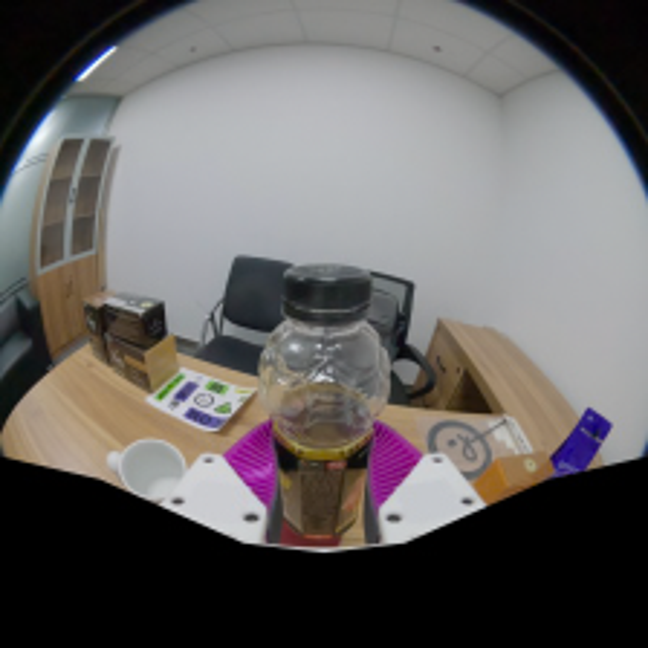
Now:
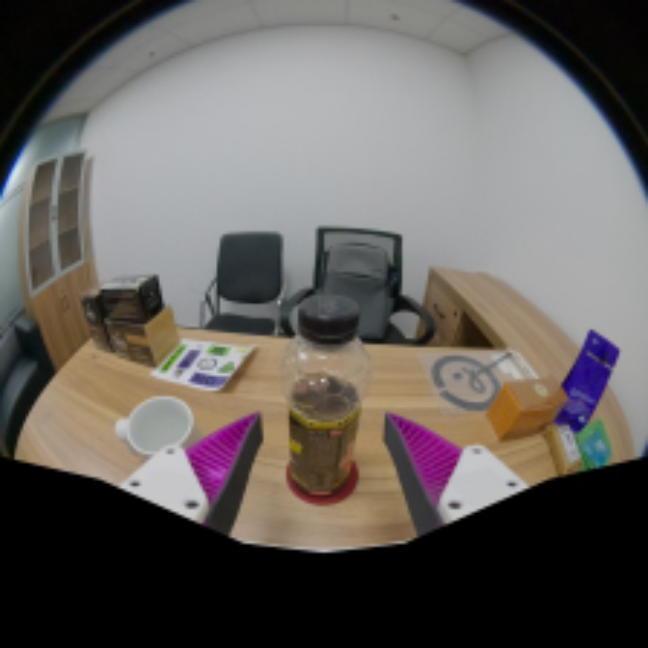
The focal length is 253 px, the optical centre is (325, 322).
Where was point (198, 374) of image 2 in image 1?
[193, 410]
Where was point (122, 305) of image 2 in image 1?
[125, 325]
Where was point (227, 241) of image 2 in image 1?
[238, 263]
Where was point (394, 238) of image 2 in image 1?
[407, 285]
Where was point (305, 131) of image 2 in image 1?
[332, 162]
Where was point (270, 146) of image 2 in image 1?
[295, 172]
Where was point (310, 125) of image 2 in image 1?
[338, 157]
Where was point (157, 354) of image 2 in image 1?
[154, 380]
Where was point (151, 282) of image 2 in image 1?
[157, 309]
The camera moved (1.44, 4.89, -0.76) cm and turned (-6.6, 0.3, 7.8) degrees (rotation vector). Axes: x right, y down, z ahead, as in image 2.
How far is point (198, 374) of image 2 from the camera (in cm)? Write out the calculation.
Same point in image 1: (193, 410)
Lens distortion: too large to triangulate
Depth ≈ 42.1 cm
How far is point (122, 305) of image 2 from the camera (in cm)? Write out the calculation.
Same point in image 1: (125, 325)
Lens distortion: too large to triangulate
Depth ≈ 36.0 cm
